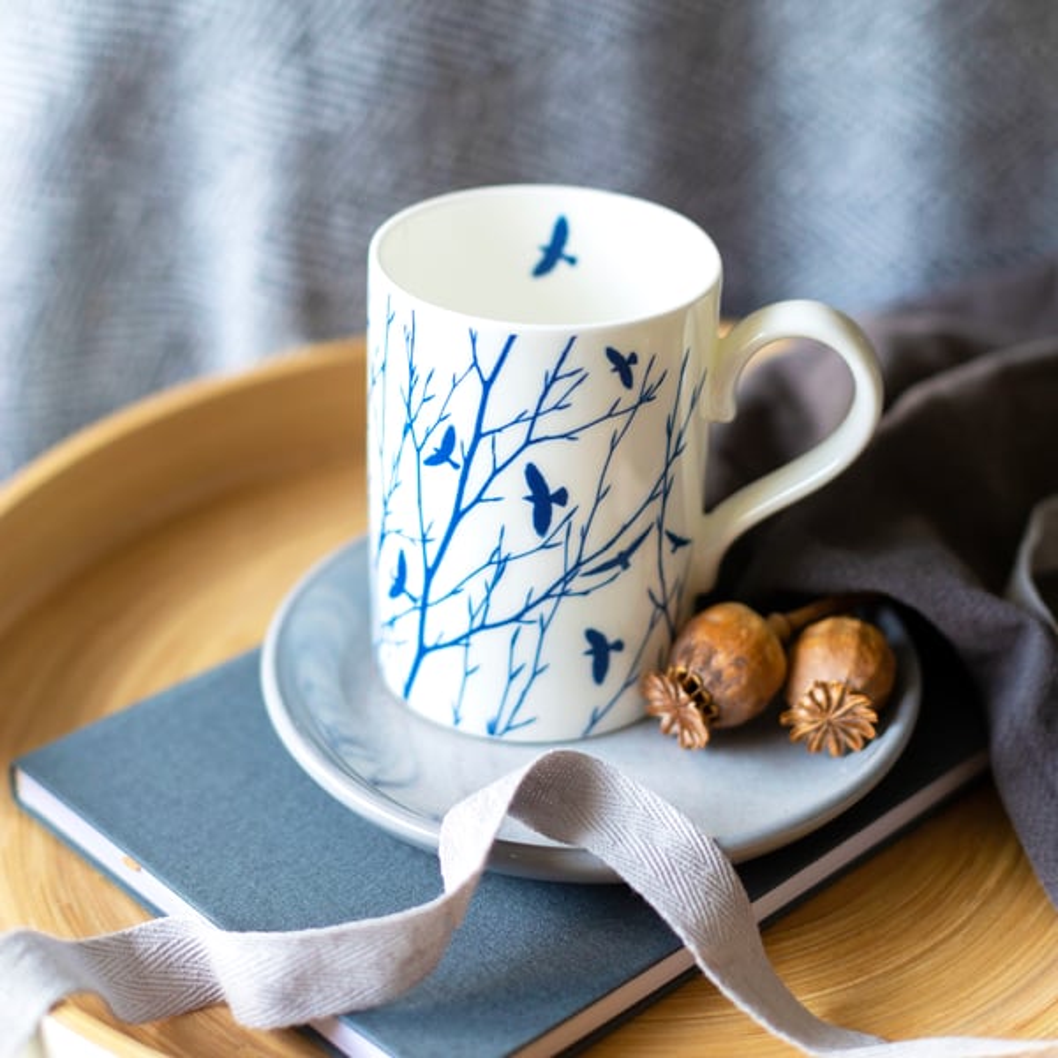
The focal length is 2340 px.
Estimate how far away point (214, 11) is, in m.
0.65
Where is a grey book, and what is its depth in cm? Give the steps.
Location: (328, 863)
Opposite edges: (18, 799), (963, 785)
Apparent size = sqrt((963 - 18)^2 + (799 - 785)^2) = 945 px
True size ≈ 20.3 cm
Depth = focal length * true size / apparent size = 2340 * 20.3 / 945 = 50.3 cm
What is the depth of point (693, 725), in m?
0.52
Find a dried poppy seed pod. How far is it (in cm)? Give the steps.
Location: (725, 667)
Opposite edges: (658, 718), (849, 596)
Apparent size = sqrt((849 - 658)^2 + (718 - 596)^2) = 227 px
True size ≈ 5.0 cm
Depth = focal length * true size / apparent size = 2340 * 5.0 / 227 = 51.5 cm
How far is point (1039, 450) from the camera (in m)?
0.61
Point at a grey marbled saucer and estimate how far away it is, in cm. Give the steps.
Location: (457, 766)
Opposite edges: (267, 702), (864, 792)
Apparent size = sqrt((864 - 267)^2 + (792 - 702)^2) = 604 px
True size ≈ 13.5 cm
Depth = focal length * true size / apparent size = 2340 * 13.5 / 604 = 52.3 cm
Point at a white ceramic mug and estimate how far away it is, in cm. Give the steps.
Location: (559, 450)
Opposite edges: (501, 736), (607, 196)
Apparent size = sqrt((607 - 501)^2 + (736 - 196)^2) = 550 px
True size ≈ 12.1 cm
Depth = focal length * true size / apparent size = 2340 * 12.1 / 550 = 51.5 cm
